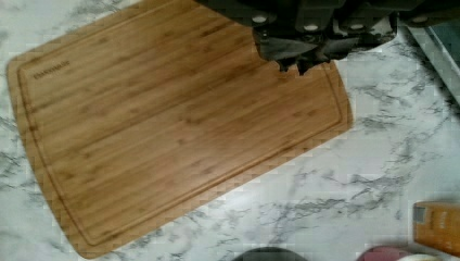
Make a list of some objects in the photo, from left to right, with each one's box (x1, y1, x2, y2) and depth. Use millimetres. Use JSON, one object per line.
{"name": "wooden cutting board", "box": [9, 0, 352, 258], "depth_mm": 444}
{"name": "orange box", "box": [413, 202, 460, 257], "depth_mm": 413}

